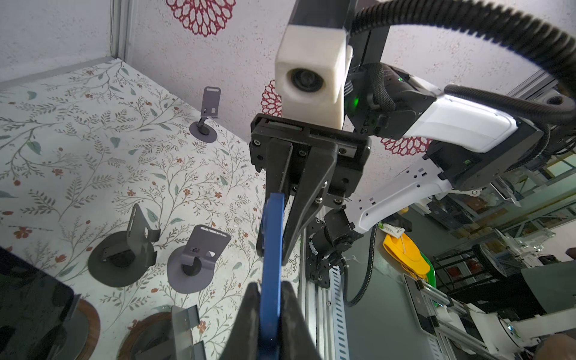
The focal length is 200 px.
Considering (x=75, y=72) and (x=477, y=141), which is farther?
(x=75, y=72)

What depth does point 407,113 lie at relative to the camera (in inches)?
8.58

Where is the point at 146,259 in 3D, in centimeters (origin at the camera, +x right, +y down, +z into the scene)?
(-19.0, 11.6, 30.9)

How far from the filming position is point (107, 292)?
0.295m

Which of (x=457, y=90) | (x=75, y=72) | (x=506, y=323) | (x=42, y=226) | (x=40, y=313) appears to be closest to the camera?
(x=40, y=313)

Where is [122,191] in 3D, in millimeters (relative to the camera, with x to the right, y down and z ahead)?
(-287, 24, 391)

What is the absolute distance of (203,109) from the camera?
0.566 metres

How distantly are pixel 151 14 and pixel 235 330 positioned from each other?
79.5cm

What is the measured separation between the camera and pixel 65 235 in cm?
30.7

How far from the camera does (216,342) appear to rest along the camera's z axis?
1.077 feet

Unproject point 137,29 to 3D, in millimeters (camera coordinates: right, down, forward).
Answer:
(-408, -426, 617)

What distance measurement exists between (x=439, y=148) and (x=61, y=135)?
723 mm

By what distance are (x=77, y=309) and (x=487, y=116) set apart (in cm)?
59.4

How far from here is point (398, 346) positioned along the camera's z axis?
52.7cm

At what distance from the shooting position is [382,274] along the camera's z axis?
2.197 ft

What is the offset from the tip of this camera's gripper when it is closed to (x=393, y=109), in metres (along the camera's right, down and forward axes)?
(0.133, -0.120, 0.122)

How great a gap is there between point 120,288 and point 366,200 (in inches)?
18.95

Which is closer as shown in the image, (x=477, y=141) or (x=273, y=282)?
(x=273, y=282)

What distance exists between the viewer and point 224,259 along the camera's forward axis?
419 mm

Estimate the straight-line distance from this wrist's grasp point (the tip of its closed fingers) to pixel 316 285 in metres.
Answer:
0.475

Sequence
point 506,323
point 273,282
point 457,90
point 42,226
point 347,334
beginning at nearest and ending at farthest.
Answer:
1. point 273,282
2. point 457,90
3. point 42,226
4. point 347,334
5. point 506,323

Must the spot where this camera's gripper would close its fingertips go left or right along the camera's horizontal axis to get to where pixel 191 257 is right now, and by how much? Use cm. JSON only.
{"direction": "left", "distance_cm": 13.1}

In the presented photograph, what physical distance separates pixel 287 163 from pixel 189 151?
1.509 ft

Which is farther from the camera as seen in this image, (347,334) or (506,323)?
(506,323)

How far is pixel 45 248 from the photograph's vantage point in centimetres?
28.7

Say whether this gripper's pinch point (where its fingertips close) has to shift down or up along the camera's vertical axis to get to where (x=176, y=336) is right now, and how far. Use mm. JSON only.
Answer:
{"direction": "down", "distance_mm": 108}

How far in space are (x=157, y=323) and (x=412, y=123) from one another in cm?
42.1
